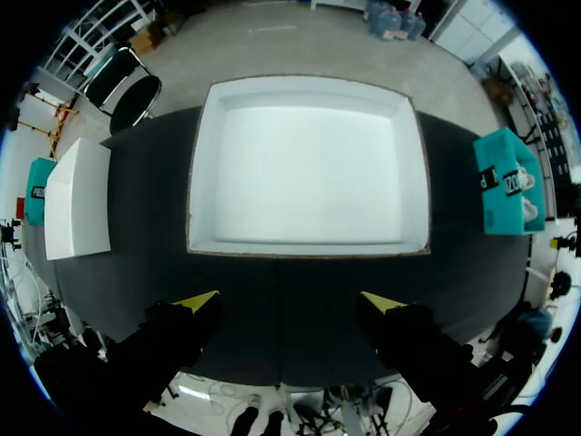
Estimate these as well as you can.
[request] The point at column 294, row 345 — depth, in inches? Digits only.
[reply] 13.7
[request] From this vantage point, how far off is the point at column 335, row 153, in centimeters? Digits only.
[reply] 34.7
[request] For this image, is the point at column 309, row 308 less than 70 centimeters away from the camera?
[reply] Yes.
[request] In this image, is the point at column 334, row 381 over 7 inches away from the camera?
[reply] Yes.
